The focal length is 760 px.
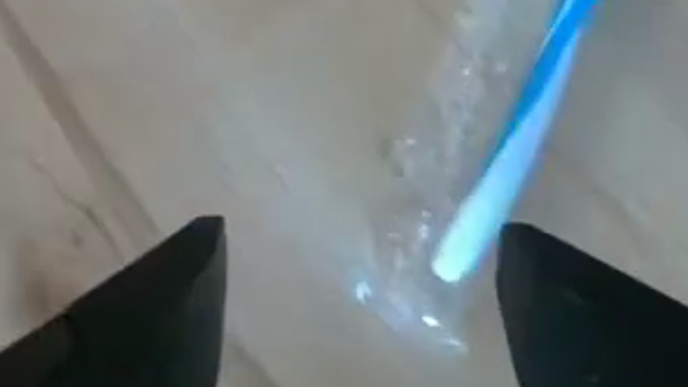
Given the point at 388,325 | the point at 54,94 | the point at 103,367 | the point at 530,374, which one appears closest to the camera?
the point at 103,367

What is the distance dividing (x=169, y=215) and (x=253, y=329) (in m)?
0.033

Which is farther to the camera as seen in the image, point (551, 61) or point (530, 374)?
point (551, 61)

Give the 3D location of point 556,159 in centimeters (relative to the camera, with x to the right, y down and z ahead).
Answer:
(4.5, -0.8, 16.6)

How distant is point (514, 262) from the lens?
99mm

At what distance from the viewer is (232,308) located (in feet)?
0.546

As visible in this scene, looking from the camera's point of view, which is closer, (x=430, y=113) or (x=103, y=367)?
(x=103, y=367)

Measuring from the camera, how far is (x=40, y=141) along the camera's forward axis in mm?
182

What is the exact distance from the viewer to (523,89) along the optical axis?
0.557 ft

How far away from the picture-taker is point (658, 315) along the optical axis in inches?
3.07

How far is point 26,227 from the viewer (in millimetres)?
177

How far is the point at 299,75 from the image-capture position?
17.8 centimetres

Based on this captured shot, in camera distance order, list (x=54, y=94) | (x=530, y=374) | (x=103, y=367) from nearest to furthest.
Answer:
(x=103, y=367) → (x=530, y=374) → (x=54, y=94)

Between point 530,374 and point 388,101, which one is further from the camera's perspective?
point 388,101

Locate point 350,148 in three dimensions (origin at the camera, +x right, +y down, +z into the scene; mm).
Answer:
(1, -10, 172)

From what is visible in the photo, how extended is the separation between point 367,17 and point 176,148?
55 mm

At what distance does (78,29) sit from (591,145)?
128 millimetres

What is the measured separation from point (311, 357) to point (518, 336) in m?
0.071

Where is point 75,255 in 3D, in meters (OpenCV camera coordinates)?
(-0.063, 0.014, 0.174)

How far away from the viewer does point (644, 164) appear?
0.535 feet

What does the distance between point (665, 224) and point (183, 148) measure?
107mm

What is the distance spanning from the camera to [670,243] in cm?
15.9

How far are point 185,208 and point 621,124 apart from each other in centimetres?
9.8
